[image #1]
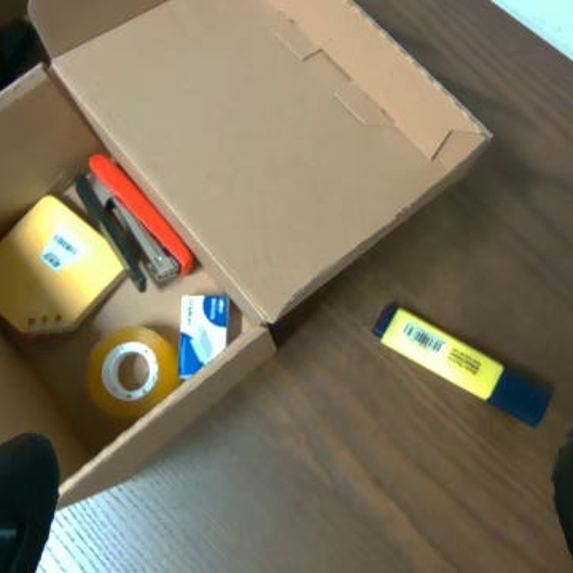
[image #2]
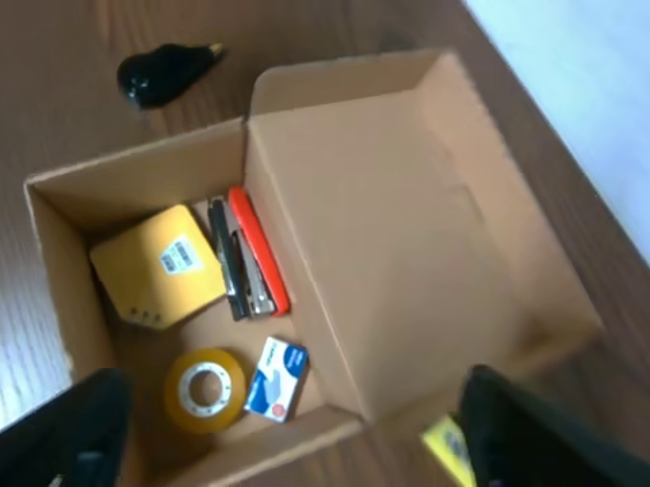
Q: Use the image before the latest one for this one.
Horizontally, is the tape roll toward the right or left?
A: left
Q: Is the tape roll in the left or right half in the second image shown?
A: left
